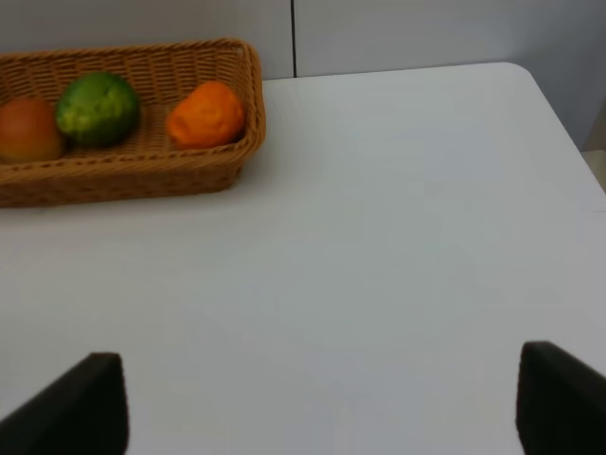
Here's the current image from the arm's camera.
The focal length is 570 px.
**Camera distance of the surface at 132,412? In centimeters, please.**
The camera sees the surface at 132,412 at a depth of 40.1 centimeters.

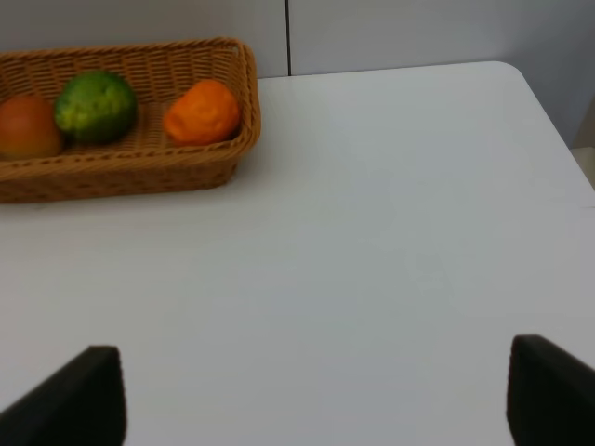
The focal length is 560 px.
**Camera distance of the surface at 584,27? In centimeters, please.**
The camera sees the surface at 584,27 at a depth of 69.5 centimeters.

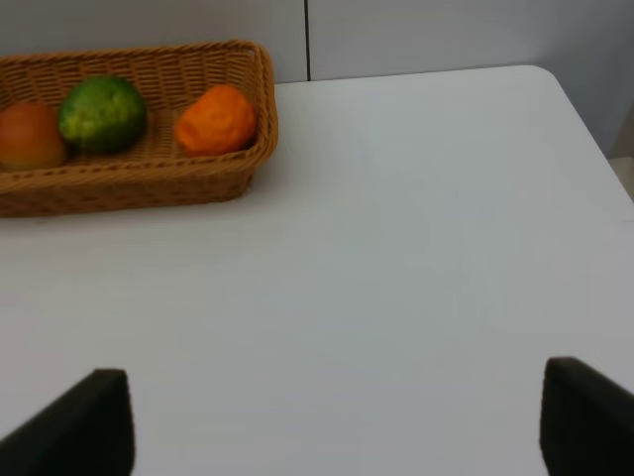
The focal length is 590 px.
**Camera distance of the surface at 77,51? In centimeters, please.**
The camera sees the surface at 77,51 at a depth of 64.2 centimeters.

